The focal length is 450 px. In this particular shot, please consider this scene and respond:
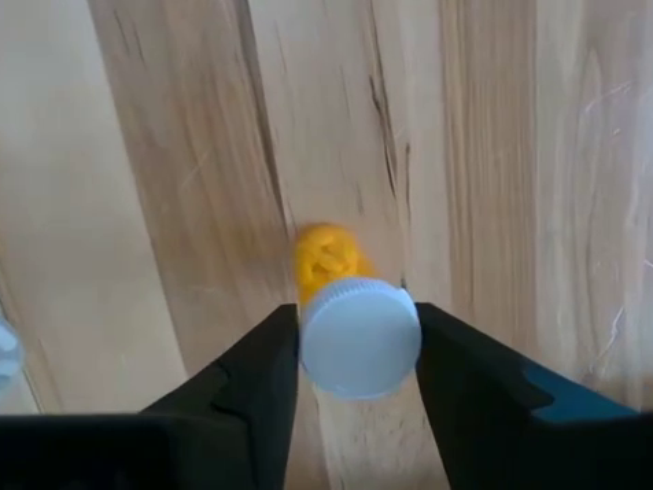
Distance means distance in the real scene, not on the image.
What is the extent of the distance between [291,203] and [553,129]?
93mm

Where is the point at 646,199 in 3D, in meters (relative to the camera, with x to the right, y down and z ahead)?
(0.119, -0.017, 0.166)

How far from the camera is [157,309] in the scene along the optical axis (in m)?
0.152

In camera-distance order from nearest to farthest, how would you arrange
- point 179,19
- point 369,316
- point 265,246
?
point 369,316 → point 179,19 → point 265,246

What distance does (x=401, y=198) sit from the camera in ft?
0.501

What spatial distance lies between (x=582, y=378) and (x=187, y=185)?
17.5cm

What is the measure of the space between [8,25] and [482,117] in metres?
0.145

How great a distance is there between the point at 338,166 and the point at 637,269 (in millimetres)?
126

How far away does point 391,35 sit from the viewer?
5.38 inches

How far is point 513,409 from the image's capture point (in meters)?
0.062

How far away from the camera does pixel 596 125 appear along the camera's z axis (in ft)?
0.507

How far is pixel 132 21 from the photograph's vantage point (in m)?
0.126

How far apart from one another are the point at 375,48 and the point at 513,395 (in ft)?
0.365

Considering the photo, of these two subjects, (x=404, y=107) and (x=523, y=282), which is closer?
(x=404, y=107)

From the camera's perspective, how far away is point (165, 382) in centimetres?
16.1

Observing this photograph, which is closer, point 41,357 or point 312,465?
point 41,357

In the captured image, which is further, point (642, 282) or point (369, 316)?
point (642, 282)

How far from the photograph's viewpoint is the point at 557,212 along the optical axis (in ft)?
0.533

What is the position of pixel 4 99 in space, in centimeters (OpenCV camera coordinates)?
(-9.4, -4.3, 12.7)

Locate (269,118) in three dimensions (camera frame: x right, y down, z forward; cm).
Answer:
(-1.8, -4.0, 13.9)

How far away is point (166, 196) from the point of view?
0.141 metres

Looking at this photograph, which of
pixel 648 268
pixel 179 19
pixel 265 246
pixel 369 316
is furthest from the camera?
pixel 648 268
